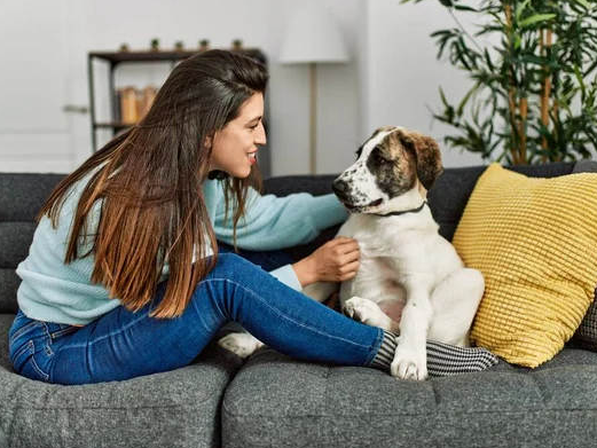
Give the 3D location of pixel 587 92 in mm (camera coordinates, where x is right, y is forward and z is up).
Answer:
(1319, 3041, 602)

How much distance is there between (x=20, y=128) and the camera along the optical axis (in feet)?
16.9

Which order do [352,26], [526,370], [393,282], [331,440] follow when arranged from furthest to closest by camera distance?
[352,26] → [393,282] → [526,370] → [331,440]

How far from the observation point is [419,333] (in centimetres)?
166

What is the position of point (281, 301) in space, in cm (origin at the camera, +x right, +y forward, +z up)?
(-4, 160, -19)

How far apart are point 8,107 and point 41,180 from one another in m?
3.15

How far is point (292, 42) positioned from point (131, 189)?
3.14m

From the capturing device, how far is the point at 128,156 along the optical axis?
165cm

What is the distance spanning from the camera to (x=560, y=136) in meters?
2.72

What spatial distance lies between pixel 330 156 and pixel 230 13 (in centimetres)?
131

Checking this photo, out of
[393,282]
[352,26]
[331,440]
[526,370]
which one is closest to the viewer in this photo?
[331,440]

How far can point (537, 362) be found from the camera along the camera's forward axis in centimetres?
166

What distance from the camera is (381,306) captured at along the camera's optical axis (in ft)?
6.59

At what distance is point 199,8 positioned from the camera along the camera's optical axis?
5.09m

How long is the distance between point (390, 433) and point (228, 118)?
861mm

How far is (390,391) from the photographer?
1.45 m

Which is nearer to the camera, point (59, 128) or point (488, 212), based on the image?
point (488, 212)

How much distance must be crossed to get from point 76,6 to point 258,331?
4240 millimetres

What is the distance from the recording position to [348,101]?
499 centimetres

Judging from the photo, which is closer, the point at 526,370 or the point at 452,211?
the point at 526,370

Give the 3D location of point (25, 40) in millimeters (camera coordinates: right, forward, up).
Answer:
(-2036, 5056, 1369)

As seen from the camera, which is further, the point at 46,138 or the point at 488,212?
the point at 46,138

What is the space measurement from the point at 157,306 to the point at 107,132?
13.1ft
